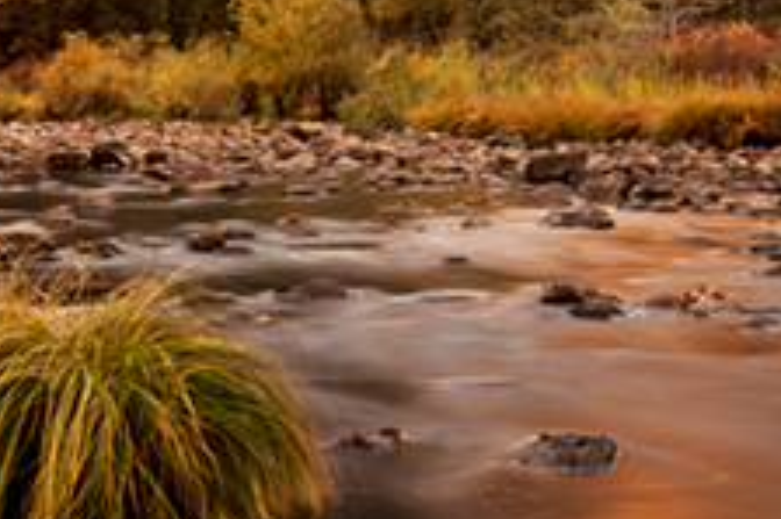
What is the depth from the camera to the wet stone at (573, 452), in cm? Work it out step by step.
Edges: (520, 447), (617, 457)
Real size across the view ≈ 37.6 cm
Size in the image = √((617 - 520)² + (457 - 447)²) = 98 px
Focal length ≈ 1420 px
Depth = focal length × real size / size in the image = 1420 × 37.6 / 98 = 544.8 cm
